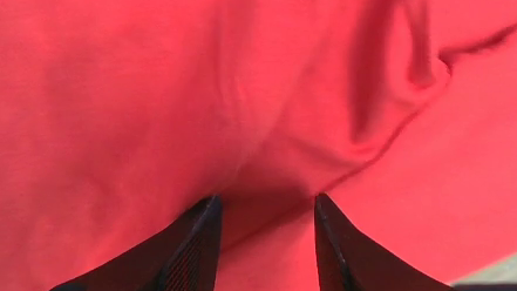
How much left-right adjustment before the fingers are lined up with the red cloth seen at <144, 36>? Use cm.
Left 3.2 centimeters.
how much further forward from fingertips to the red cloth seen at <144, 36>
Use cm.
About 2.2 centimeters.
